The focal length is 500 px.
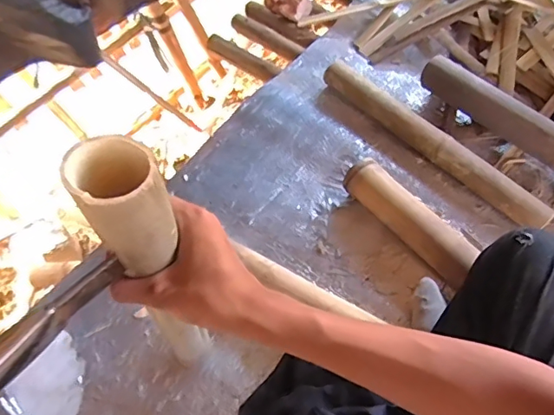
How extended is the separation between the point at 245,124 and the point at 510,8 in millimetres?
585

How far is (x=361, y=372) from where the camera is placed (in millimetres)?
404

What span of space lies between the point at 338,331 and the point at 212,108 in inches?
54.89

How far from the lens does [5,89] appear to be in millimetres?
1389

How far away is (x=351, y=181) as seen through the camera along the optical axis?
2.804 feet

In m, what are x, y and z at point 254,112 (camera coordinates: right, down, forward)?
(-0.036, -0.185, 1.021)

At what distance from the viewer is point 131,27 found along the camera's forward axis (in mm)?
1469

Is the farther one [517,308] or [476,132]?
[476,132]

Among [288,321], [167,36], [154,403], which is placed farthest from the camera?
[167,36]

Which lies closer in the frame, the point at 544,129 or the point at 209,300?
the point at 209,300

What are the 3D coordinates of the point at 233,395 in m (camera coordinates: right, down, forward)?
(-0.058, 0.274, 0.754)

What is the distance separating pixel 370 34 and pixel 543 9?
35.7 centimetres

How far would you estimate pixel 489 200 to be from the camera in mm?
814

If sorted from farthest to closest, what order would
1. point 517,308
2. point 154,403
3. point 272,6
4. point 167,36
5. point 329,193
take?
point 167,36, point 272,6, point 329,193, point 154,403, point 517,308

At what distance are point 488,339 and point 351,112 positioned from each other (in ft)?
1.84

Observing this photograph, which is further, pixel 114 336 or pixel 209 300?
pixel 114 336

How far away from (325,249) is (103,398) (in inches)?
15.38

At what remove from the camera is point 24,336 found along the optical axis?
15.13 inches

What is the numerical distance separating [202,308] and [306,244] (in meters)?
0.45

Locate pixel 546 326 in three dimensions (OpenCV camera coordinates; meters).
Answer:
(0.313, 0.139, 0.533)

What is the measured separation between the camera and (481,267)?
0.59m

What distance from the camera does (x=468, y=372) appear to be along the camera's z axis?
37.8 cm

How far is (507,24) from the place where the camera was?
0.98 meters
